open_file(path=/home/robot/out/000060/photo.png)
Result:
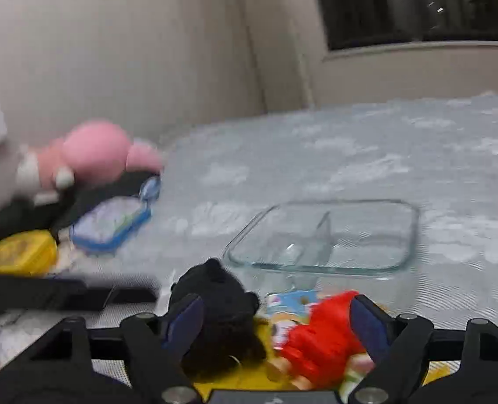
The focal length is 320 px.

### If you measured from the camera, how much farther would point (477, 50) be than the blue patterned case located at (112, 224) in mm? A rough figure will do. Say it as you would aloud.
Nine hundred seventy-two millimetres.

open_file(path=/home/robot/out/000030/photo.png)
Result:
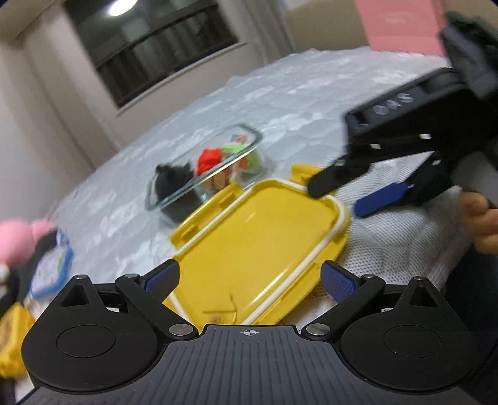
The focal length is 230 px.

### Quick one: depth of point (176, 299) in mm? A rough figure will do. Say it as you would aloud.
Two hundred ten millimetres.

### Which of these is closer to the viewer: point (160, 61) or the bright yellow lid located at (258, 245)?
The bright yellow lid located at (258, 245).

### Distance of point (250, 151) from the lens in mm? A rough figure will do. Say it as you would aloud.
Three hundred millimetres.

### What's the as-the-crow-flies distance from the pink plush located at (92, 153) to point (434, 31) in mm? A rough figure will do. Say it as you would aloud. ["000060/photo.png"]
Two thousand one hundred ten millimetres.

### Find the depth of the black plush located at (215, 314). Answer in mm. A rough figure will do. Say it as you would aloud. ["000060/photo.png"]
Two hundred twenty-seven millimetres.

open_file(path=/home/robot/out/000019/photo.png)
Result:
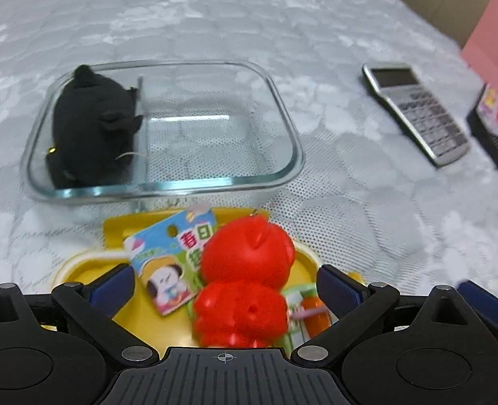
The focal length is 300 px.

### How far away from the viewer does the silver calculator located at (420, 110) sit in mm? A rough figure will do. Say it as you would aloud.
Three hundred forty-five millimetres.

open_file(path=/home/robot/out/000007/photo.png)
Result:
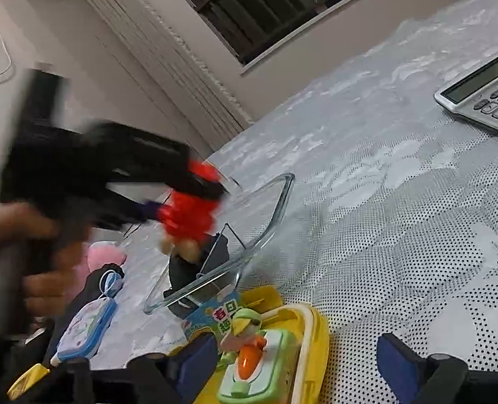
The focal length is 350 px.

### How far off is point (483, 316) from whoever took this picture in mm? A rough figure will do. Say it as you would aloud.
One hundred forty-four millimetres.

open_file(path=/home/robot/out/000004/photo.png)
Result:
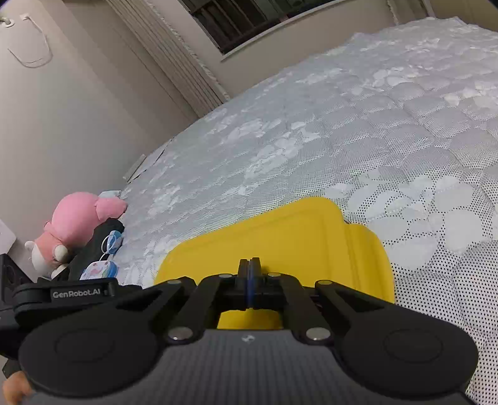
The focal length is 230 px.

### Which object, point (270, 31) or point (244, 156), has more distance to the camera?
Point (270, 31).

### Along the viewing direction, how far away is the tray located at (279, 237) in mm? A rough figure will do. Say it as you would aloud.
One hundred sixty-nine millimetres.

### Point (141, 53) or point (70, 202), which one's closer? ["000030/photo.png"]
Point (70, 202).

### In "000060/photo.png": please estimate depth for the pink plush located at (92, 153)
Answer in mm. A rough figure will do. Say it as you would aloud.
Eight hundred eighty millimetres.

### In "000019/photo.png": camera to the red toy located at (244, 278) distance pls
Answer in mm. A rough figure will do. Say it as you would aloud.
One hundred forty millimetres.

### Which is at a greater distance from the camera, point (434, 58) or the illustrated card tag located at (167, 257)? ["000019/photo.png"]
Point (434, 58).

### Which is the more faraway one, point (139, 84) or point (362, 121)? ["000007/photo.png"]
Point (139, 84).

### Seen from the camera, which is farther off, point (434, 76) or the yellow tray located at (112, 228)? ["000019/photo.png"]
Point (434, 76).

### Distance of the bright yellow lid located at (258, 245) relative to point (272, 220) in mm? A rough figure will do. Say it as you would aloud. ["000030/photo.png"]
Thirty-three millimetres.

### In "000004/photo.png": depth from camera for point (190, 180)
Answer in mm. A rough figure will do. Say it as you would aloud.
Five hundred eighty-one millimetres.

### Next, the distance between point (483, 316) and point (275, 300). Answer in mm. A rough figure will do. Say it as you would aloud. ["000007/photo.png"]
One hundred seventy millimetres.

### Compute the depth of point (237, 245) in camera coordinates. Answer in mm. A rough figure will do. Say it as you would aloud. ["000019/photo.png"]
One hundred forty-seven millimetres.

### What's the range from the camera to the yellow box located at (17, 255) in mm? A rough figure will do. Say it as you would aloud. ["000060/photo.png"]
Four hundred eighty-one millimetres.

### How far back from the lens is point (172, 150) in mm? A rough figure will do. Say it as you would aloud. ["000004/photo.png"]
One thousand sixty-two millimetres.

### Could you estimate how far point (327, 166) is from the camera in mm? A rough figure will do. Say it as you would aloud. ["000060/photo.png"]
Six hundred fifty-seven millimetres.

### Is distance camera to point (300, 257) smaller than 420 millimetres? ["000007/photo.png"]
Yes.

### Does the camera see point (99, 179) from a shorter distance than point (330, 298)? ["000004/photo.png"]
No.

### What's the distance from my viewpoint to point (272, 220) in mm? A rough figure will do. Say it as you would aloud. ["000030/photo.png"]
Two hundred forty-four millimetres.

